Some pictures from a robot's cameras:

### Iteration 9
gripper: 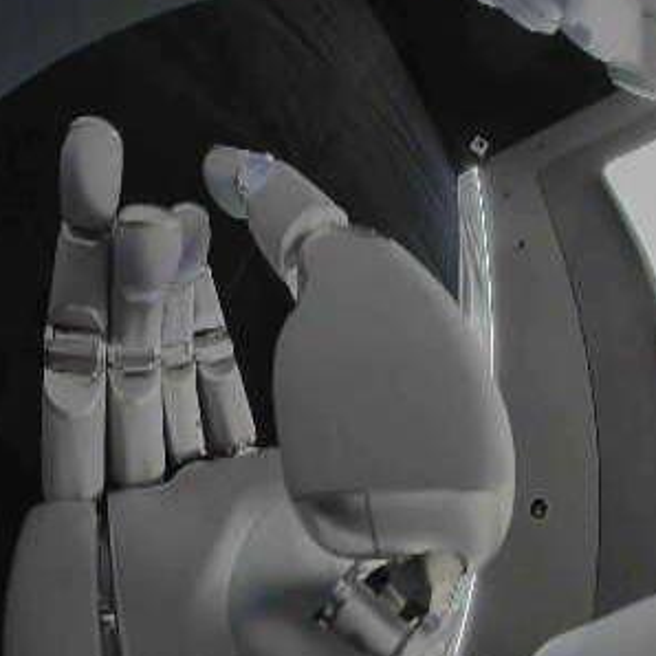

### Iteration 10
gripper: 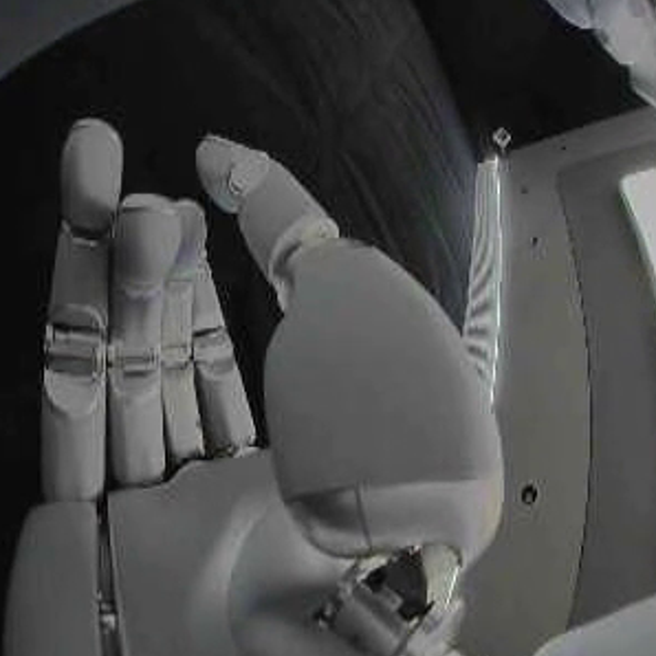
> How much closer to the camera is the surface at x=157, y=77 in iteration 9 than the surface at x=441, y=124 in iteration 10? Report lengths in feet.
4 feet
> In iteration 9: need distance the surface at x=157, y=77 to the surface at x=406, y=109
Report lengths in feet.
~5 feet
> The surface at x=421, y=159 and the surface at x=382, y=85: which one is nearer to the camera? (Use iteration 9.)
the surface at x=382, y=85
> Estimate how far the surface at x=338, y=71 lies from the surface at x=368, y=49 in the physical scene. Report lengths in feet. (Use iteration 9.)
~2 feet
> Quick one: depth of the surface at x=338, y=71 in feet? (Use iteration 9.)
~4 feet
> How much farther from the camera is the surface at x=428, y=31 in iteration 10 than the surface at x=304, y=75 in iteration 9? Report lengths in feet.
3 feet
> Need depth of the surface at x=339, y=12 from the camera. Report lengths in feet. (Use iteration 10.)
~3 feet
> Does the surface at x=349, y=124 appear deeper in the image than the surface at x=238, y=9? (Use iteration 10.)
yes
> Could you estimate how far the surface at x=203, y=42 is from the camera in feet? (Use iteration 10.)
~2 feet
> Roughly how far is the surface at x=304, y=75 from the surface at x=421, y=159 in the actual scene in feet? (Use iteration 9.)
~3 feet
